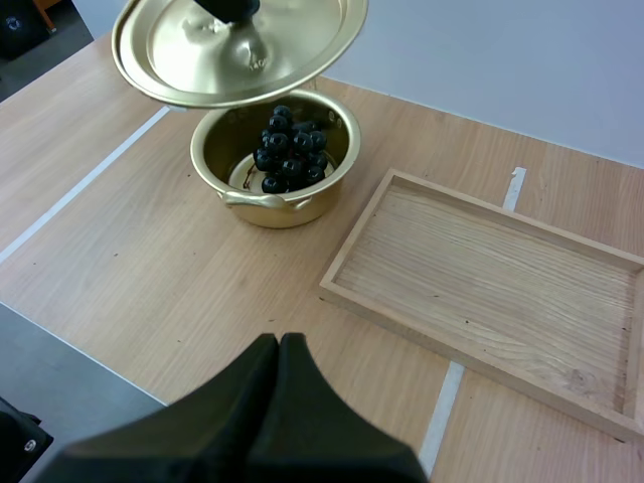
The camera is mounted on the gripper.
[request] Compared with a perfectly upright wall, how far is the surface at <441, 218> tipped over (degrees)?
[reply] 89°
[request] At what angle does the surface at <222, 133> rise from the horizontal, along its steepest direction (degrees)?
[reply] 83°
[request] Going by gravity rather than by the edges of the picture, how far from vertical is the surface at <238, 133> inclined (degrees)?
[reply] 13°
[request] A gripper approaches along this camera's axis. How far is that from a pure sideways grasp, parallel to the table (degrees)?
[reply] 56°
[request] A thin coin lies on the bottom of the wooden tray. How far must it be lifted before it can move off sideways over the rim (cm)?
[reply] 1.6 cm
